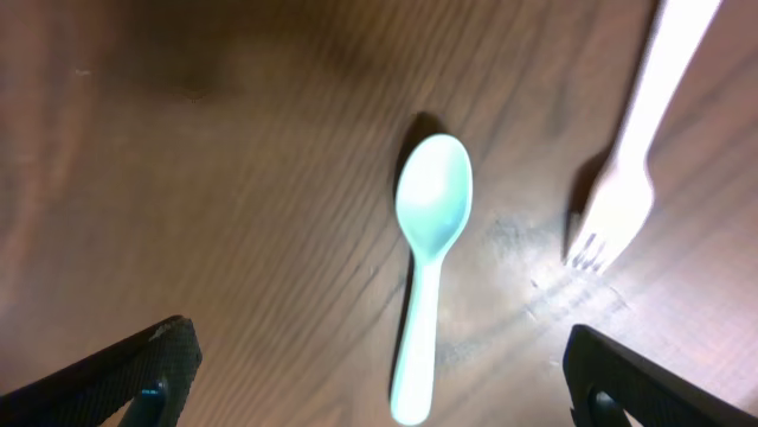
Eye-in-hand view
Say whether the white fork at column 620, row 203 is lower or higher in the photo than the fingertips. higher
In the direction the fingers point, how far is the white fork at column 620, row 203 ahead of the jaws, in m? 0.081
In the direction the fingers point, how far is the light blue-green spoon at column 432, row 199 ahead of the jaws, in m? 0.086
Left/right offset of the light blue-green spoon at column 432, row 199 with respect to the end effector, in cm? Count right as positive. 2.5
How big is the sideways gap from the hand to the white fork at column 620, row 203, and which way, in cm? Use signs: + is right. 10.5
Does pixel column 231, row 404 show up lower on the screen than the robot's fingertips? yes
